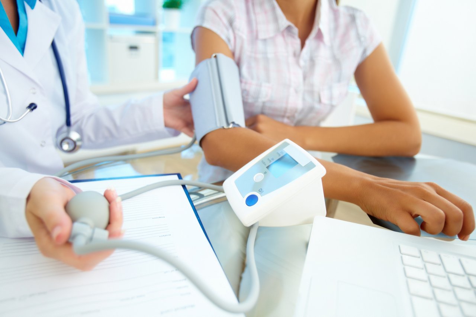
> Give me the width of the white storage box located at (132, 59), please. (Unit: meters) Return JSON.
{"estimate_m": 0.228}
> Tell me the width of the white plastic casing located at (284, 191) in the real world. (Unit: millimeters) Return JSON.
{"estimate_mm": 120}
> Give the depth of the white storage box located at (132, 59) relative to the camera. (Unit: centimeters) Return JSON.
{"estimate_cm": 176.8}
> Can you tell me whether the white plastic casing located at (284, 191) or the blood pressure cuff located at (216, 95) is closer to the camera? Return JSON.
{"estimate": "white plastic casing"}
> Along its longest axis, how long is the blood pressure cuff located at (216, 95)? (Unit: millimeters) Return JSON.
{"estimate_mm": 158}
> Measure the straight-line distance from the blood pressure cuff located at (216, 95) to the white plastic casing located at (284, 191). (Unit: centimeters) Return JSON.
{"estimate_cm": 25.0}
